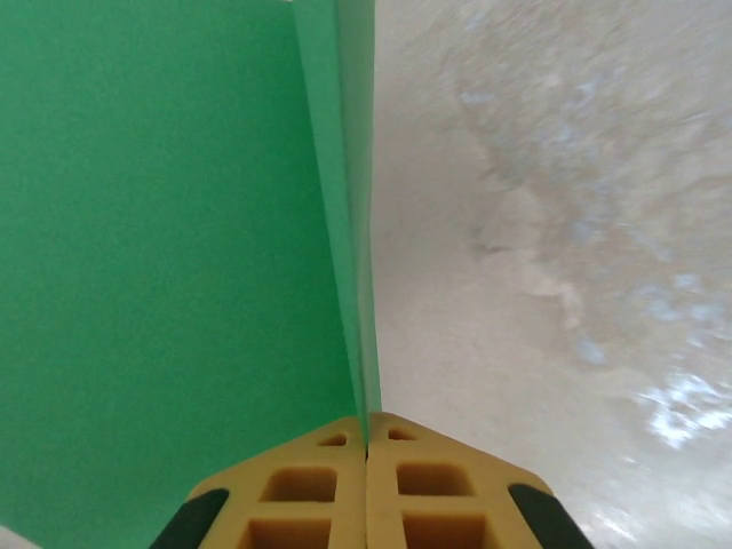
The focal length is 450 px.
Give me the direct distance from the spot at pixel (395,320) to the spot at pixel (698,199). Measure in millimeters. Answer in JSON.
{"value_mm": 104}

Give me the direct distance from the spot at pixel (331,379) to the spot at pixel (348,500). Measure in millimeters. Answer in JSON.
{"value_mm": 75}

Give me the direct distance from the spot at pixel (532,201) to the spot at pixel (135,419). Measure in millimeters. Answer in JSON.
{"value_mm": 145}

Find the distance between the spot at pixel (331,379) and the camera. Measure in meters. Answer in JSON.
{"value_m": 0.136}

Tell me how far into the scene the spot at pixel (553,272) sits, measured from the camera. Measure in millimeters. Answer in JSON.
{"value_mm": 148}

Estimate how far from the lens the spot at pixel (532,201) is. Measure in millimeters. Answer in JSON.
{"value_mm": 148}

